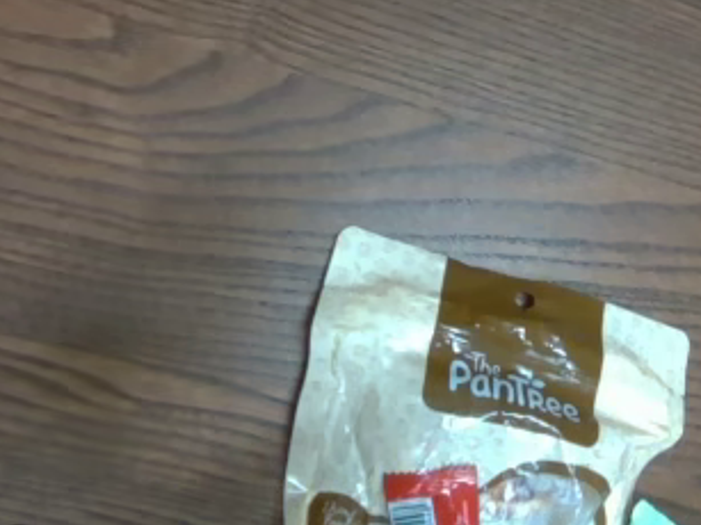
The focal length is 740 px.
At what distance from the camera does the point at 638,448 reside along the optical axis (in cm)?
27.6

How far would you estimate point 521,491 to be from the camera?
0.263 meters

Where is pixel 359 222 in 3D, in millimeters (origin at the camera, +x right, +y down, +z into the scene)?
(5, -15, 292)

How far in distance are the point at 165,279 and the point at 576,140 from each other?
17.3 cm

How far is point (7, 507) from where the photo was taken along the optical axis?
0.885 feet

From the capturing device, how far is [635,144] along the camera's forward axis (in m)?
0.308

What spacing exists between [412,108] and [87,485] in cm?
18.6

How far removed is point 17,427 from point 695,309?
0.886 feet

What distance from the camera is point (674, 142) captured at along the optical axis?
0.310 meters

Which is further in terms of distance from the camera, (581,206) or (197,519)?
(581,206)

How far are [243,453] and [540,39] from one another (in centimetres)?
20.5

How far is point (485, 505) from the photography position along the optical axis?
261 mm

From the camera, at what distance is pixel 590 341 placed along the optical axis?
28.4 cm

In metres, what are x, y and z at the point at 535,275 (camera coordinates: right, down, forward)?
(0.076, 0.005, 0.298)

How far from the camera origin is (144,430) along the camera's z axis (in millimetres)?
276

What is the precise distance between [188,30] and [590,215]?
0.174m

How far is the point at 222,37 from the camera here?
293 mm

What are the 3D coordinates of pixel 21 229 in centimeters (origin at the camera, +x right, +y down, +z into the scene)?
(-11.5, -1.1, 27.9)

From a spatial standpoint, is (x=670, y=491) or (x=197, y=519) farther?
(x=670, y=491)

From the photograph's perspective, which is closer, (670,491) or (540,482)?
(540,482)

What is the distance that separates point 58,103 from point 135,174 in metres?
0.036
